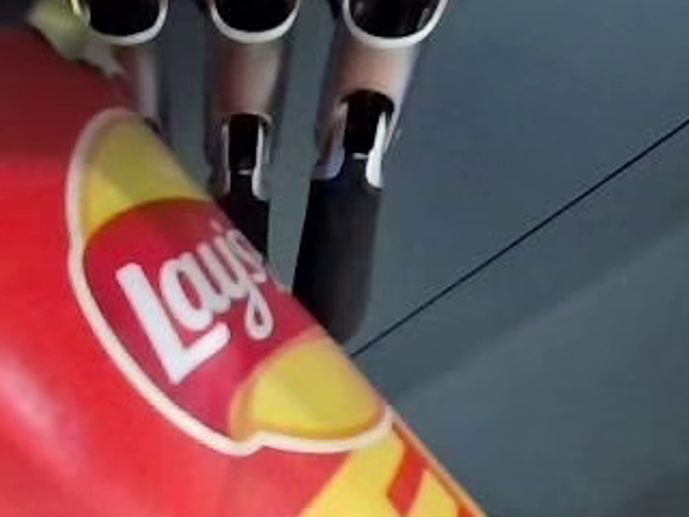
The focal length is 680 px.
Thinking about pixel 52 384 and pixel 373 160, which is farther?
pixel 373 160

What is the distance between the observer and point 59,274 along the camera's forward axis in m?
0.07

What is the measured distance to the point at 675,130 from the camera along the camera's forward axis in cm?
39.4

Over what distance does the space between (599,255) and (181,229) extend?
365mm

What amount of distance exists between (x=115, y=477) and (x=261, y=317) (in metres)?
0.03

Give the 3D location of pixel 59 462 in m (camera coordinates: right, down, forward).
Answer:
(-0.029, 0.021, 0.066)

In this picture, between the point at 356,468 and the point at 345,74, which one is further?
the point at 345,74

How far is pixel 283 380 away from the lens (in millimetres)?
83

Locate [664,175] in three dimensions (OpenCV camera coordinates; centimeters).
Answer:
(15.8, -4.1, 40.2)

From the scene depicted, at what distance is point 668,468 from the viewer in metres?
0.44

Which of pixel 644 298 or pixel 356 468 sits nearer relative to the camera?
pixel 356 468

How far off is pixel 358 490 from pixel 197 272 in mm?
32

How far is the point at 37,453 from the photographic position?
65 mm

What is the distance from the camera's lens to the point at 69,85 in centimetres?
8.3

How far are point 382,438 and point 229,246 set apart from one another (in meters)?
0.03

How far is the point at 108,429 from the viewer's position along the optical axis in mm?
69

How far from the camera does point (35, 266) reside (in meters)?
0.07

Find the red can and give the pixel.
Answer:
(235,485)
